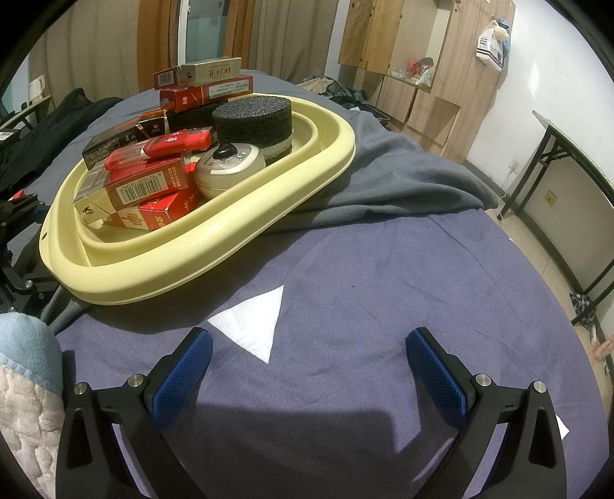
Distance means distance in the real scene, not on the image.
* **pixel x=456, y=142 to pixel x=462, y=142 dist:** 0.095 m.
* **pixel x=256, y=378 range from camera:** 0.100 m.
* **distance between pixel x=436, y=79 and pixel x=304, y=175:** 1.270 m.
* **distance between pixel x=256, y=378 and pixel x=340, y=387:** 0.039 m.
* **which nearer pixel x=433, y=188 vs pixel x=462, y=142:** Pixel x=433, y=188.
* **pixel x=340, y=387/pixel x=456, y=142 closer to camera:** Pixel x=340, y=387.
